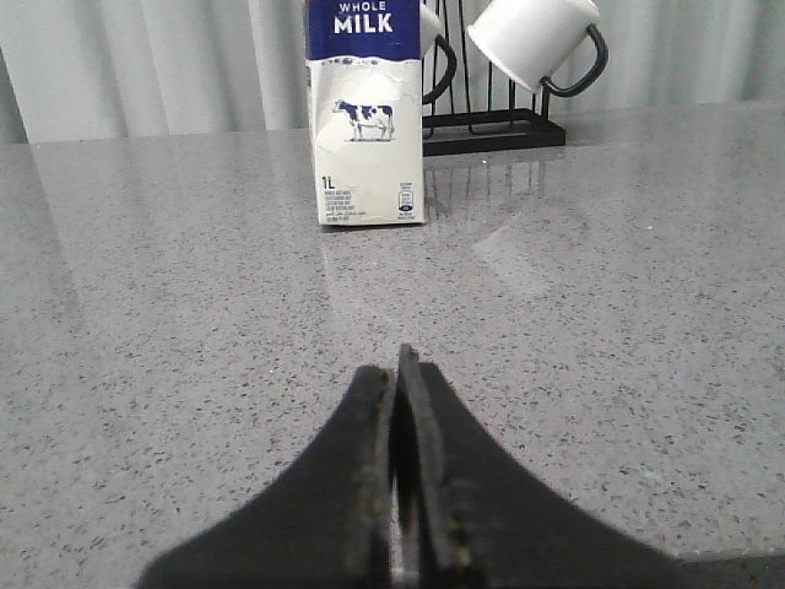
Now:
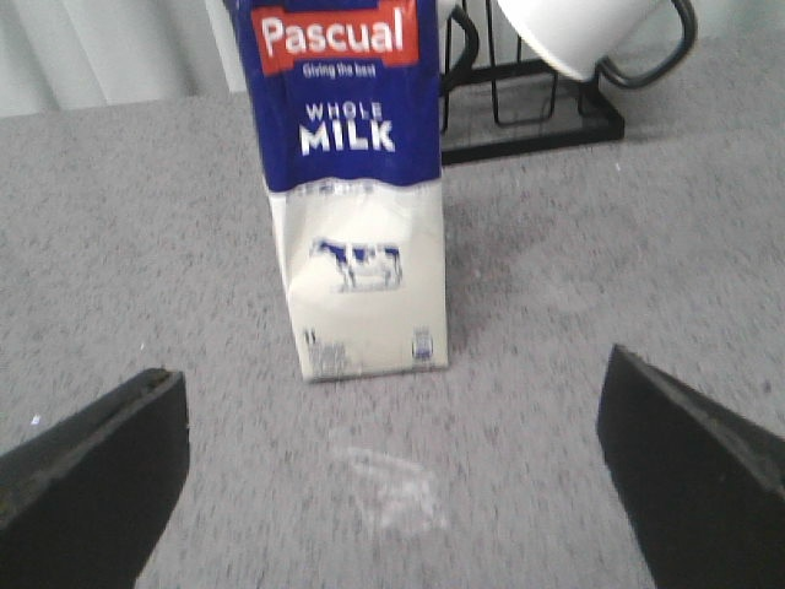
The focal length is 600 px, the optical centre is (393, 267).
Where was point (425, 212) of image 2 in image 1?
[410, 80]
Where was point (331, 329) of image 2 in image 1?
[343, 175]
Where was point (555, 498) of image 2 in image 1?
[492, 266]
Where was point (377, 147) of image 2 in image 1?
[381, 30]
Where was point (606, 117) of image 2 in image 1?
[551, 130]
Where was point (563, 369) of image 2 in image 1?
[506, 225]
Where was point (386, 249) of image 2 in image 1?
[384, 107]
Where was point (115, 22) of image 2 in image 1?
[190, 70]
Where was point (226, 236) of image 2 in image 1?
[263, 182]
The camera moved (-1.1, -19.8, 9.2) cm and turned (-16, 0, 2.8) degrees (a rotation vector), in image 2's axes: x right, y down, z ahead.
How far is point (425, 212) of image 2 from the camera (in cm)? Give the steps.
Match in image 1: (410, 80)
Lens distortion: small
Without the rotation = (410, 80) rotated by (16, 0, -2.8) degrees = (397, -128)
Disparity in y = -128 − 212 = -340 px
Pixels from centre = -128 − 267 = -395 px
Depth = (focal length × move down − pixels from centre × move ahead) / disparity = (600 × (-19.8) − (-395) × 9.2) / (-340) = (-11880 − (-3634)) / (-340) = -8246 / (-340) = 24.3 cm
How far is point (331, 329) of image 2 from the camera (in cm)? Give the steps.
Match in image 1: (343, 175)
Lens distortion: small
Without the rotation = (343, 175) rotated by (16, 0, -2.8) degrees = (329, -6)
Disparity in y = -6 − 329 = -335 px
Pixels from centre = -6 − 267 = -273 px
Depth = (focal length × move down − pixels from centre × move ahead) / disparity = (600 × (-19.8) − (-273) × 9.2) / (-335) = (-11880 − (-2511.6)) / (-335) = -9368.4 / (-335) = 28.0 cm
